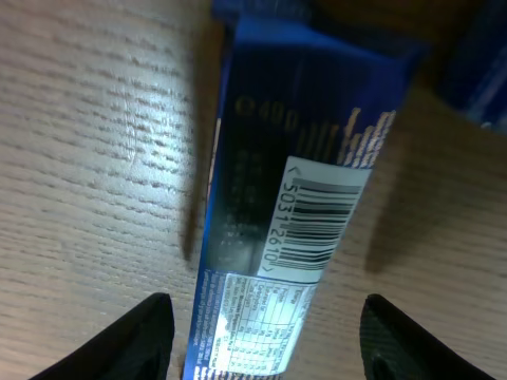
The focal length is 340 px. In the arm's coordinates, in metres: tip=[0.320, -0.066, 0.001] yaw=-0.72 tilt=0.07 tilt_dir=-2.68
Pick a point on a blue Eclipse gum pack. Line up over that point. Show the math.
Blue Eclipse gum pack: at (314, 83)
Spot straight below the gripper: (259, 311)
Gap right in the picture: about 0.009 m
Gap up in the picture: about 0.064 m
Picture right, in the arm's axes = (cos(yaw), sin(yaw)) = (cos(-0.72), sin(-0.72)) = (0.752, -0.659)
Picture up, in the arm's axes = (-sin(yaw), cos(yaw)) = (0.659, 0.752)
Move = gap right * picture right + gap up * picture up = 0.009 * (0.752, -0.659) + 0.064 * (0.659, 0.752) = (0.049, 0.042) m
New position = tip + move = (0.320, -0.066) + (0.049, 0.042) = (0.369, -0.024) m
Distance to move = sqrt(0.049^2 + 0.042^2) = 0.065 m
Lined up already (within 0.02 m)? 0.065 >= 0.02, so no
